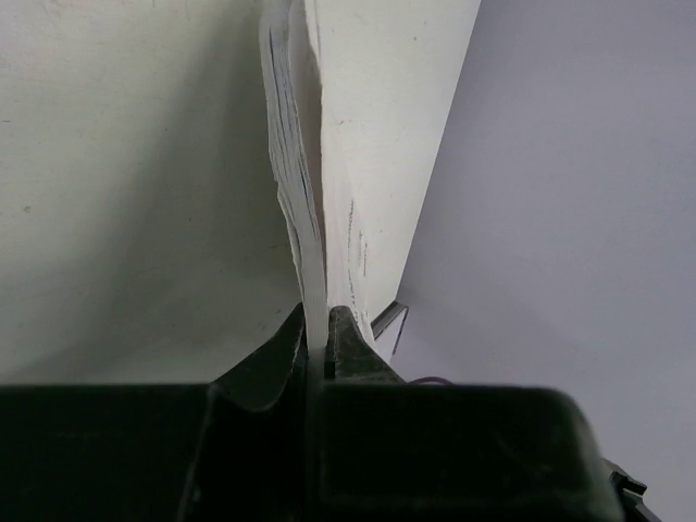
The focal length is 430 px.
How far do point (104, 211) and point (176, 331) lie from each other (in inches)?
2.86

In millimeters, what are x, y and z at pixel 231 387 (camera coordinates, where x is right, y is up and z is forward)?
(-20, -22, 77)

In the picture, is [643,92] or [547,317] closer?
[643,92]

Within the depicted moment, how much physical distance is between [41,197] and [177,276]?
6.9cm

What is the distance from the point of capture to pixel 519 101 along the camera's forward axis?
0.55 m

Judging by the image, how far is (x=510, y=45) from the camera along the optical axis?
1.752 feet

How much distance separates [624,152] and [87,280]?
0.59 meters

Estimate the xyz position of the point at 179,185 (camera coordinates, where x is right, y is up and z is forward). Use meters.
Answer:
(-0.062, 0.031, 0.165)

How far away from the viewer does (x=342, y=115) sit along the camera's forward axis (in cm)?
26.7

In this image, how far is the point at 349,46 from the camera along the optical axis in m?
0.25

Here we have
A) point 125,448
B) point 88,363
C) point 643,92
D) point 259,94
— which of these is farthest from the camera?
point 643,92

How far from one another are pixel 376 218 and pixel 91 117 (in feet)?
0.98

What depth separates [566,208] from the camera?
0.56m

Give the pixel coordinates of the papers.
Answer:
(299, 196)

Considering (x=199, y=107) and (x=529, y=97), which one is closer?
(x=199, y=107)

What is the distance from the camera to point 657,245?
1.721 ft

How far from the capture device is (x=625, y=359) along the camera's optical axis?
1.876ft

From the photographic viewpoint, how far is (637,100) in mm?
497
